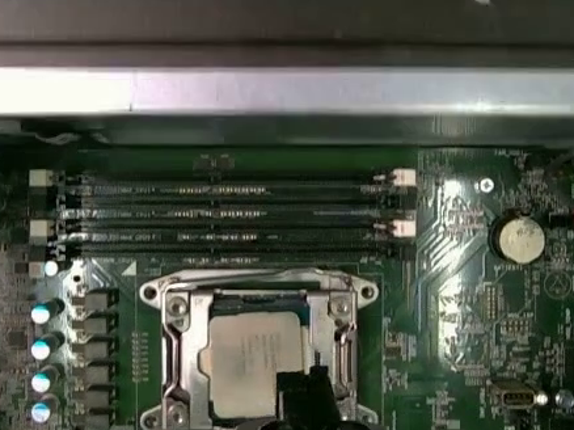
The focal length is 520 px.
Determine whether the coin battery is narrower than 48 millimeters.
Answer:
Yes
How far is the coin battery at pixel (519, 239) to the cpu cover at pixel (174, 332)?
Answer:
152 millimeters
